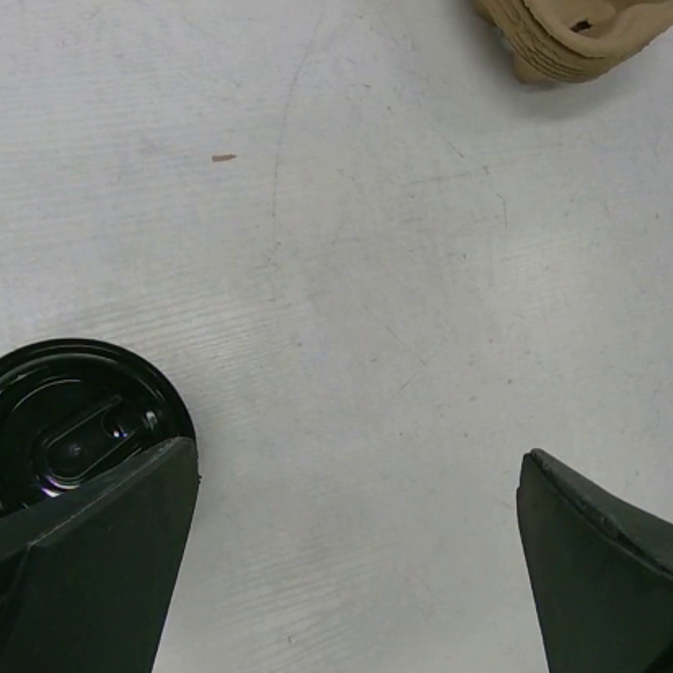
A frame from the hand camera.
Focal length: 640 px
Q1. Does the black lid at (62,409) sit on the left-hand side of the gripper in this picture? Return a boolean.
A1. True

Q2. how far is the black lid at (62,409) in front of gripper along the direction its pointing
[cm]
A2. 7.4

